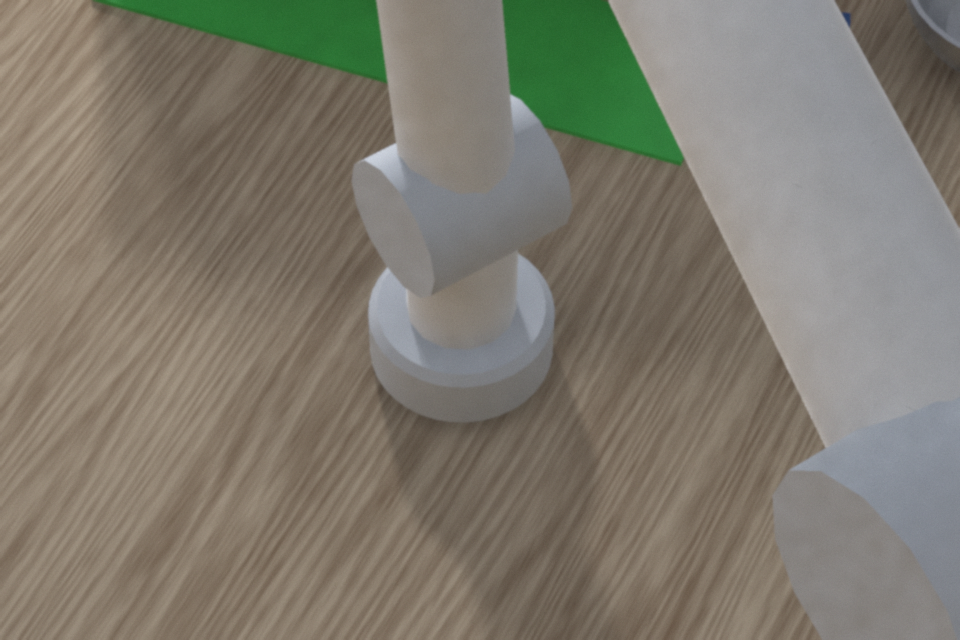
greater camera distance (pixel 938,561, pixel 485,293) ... Pixel 485,293.
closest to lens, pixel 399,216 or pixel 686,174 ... Pixel 399,216.
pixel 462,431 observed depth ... 1.023 m.
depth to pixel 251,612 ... 0.969 m.
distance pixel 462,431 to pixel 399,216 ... 0.130 m.
